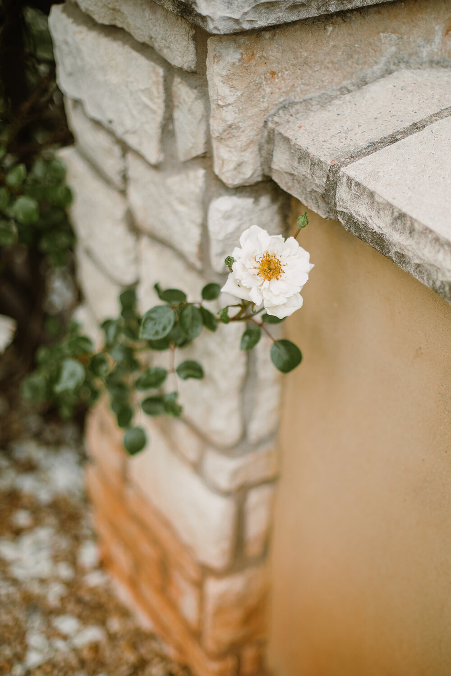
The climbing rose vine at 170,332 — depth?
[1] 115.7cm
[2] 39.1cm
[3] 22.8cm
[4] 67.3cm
[4]
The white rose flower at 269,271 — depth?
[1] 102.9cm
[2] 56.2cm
[2]
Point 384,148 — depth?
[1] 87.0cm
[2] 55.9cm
[2]
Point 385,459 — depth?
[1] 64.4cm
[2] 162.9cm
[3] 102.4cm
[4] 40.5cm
[1]
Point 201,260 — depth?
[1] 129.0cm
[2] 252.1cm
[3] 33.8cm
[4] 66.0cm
[4]
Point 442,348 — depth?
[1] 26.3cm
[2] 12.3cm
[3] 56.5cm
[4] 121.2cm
[3]
